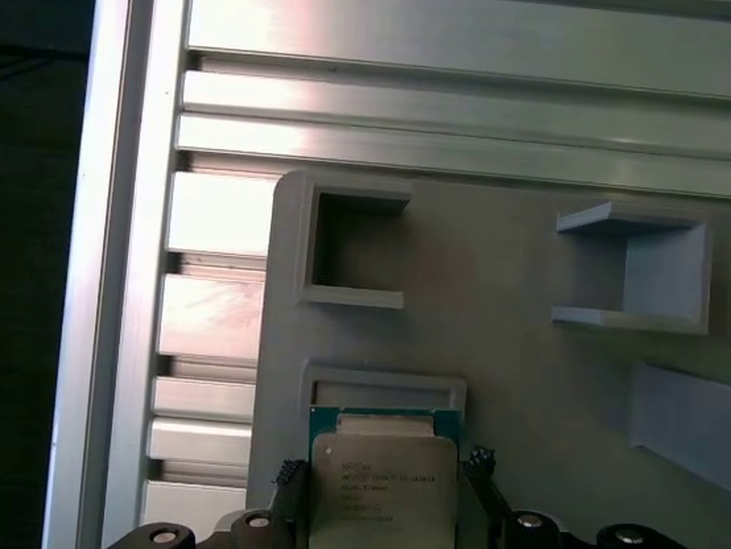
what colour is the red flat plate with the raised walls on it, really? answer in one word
grey

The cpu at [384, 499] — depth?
0.151 m

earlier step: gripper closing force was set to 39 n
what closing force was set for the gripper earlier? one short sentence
the closing force was set to 39 n.

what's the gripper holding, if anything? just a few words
a cpu

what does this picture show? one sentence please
a gripper is holding a computer processor over a grey plate with raised holders, which sits on a ridged metal surface.

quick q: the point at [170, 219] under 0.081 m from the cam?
no

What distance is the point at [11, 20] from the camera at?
0.987 m

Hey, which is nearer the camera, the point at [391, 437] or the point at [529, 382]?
the point at [391, 437]

